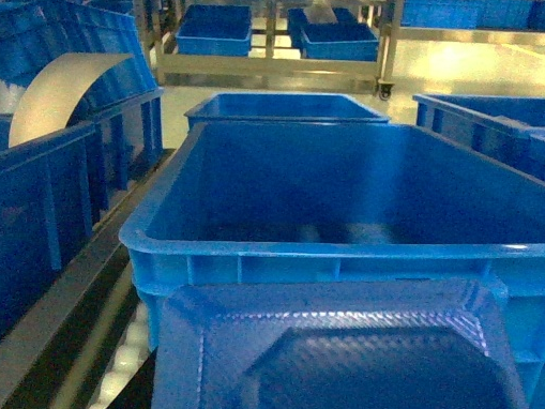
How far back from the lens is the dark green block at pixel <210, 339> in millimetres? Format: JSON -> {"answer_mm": null}
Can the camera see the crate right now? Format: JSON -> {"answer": true}
